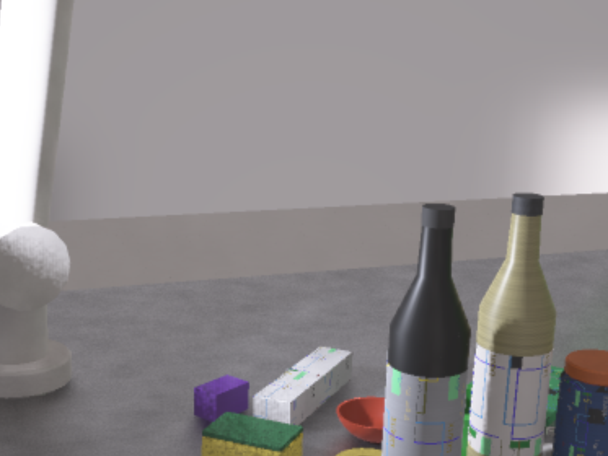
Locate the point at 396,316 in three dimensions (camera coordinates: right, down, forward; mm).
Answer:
(86, 82, 995)

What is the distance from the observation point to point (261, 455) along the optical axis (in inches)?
43.17

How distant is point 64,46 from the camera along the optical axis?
1.254m

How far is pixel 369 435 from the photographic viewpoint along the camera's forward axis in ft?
3.836

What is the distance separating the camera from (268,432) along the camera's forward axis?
1.121 m

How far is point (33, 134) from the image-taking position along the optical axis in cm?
124.6

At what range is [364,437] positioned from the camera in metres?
1.176

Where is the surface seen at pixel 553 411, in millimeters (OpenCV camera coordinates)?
(296, 217, 1268)

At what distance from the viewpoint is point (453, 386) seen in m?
0.985

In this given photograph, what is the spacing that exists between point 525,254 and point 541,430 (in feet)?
0.602

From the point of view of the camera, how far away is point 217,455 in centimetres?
111.7

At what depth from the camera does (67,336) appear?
150.2cm

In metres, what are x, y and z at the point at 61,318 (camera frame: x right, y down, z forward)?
(-0.356, 0.133, 1.578)
